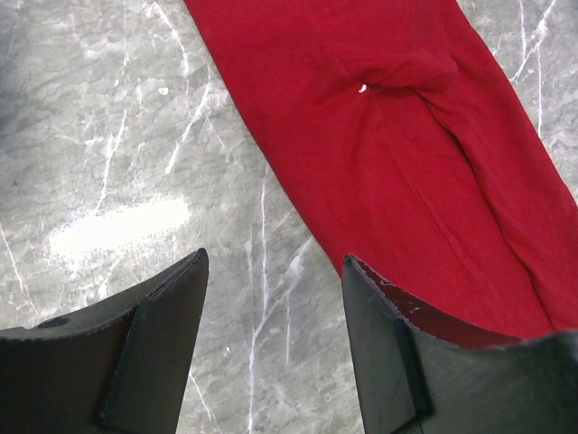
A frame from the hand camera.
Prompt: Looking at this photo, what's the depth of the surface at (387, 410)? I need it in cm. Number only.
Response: 8

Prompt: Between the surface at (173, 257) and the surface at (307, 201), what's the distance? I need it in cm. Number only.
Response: 12

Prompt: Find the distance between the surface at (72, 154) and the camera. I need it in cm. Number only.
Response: 26

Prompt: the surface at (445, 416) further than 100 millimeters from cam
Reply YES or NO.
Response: NO

